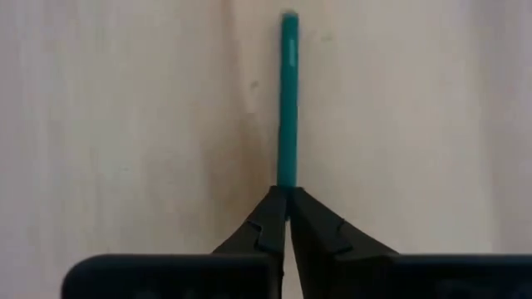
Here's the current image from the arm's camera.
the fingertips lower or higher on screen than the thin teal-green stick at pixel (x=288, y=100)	lower
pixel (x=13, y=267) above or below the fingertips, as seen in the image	below
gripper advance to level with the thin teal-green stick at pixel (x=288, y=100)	1.8 cm
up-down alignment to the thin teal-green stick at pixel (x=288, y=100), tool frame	up: 3.6 cm
